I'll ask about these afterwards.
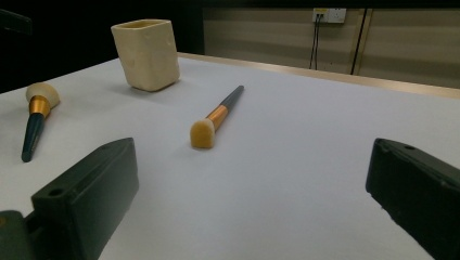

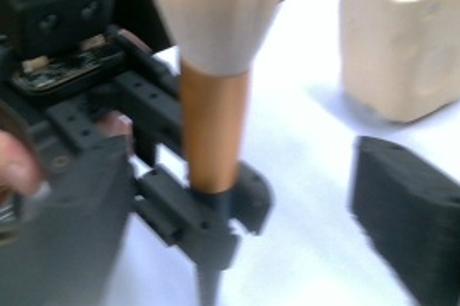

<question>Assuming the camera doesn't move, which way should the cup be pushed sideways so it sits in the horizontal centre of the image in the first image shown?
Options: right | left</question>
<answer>right</answer>
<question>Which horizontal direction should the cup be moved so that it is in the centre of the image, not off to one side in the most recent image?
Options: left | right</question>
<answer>left</answer>
